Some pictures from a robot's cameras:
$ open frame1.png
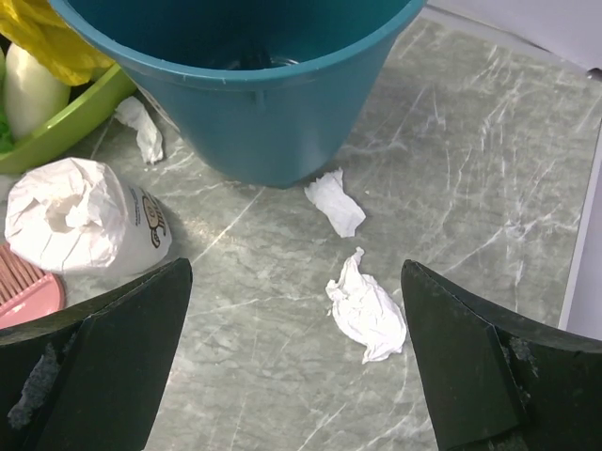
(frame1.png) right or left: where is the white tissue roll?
left

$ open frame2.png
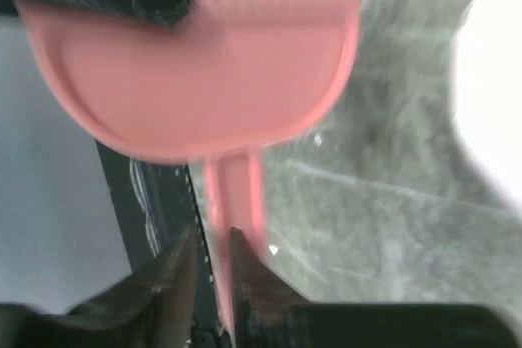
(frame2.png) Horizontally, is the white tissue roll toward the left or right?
right

